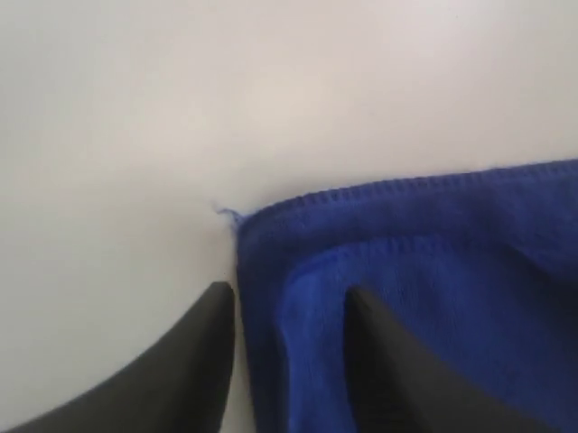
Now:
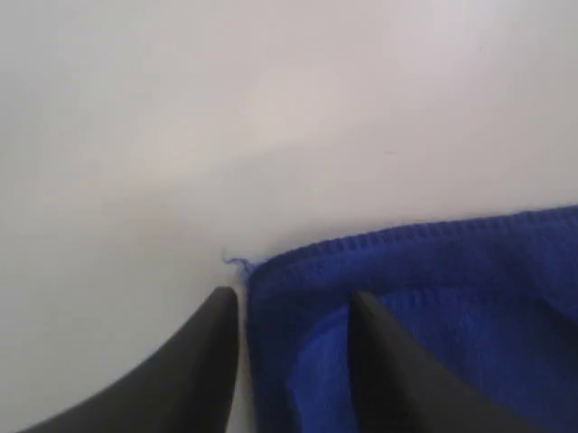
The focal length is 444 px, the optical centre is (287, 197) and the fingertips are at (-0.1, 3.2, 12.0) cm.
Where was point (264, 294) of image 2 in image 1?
[252, 242]
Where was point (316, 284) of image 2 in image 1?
[302, 231]
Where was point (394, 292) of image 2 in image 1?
[373, 240]
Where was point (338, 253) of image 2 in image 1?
[322, 204]
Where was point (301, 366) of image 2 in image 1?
[286, 303]
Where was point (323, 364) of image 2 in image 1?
[308, 303]
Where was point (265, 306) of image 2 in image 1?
[253, 252]
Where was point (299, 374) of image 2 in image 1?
[284, 310]
